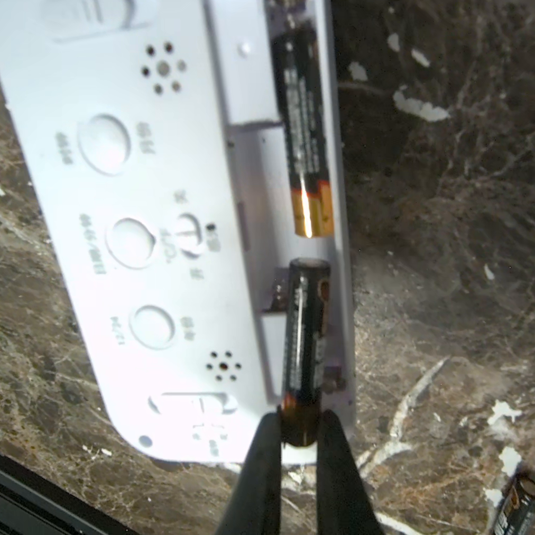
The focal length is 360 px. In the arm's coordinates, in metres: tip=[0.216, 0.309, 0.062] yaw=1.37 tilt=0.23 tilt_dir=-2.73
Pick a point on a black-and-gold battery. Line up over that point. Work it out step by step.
Black-and-gold battery: pixel (518, 509)
Going straight down, the gripper lands at: (296, 429)
Gap right in the picture ≈ 0.087 m
Gap up in the picture ≈ -0.069 m
Picture right, in the arm's axes = (cos(yaw), sin(yaw)) = (cos(1.37), sin(1.37)) = (0.199, 0.980)
Picture up, in the arm's axes = (-sin(yaw), cos(yaw)) = (-0.980, 0.199)
Move = gap right · picture right + gap up · picture up = 0.087 · (0.199, 0.980) + (-0.069) · (-0.980, 0.199) = (0.085, 0.072) m
New position = tip + move = (0.216, 0.309) + (0.085, 0.072) = (0.301, 0.381) m
Length of the move = √(0.085² + 0.072²) = 0.111 m
Lined up to begin with (within 0.02 m)? 0.111 ≥ 0.02, so no
